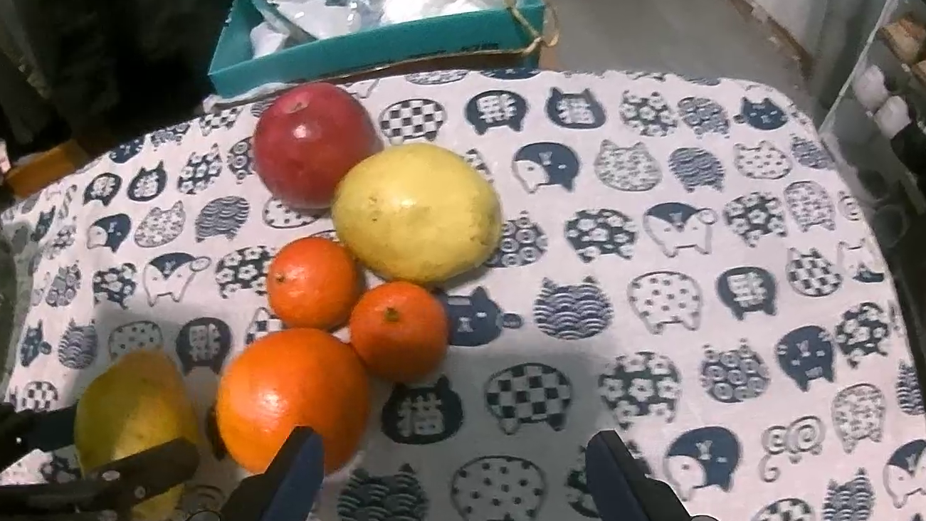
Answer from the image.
Input: Judging by the image, how wide do you think the yellow fruit at <418, 216> is? Report lengths in centimeters.
Output: 7.2
Input: How far does the yellow fruit at <418, 216> lie from the point of view of this shot? Report lengths in centimeters.
Output: 18.0
Input: Can you tell me which is farther away, the teal box at <235, 71> or the dark red apple at <314, 132>?
Output: teal box
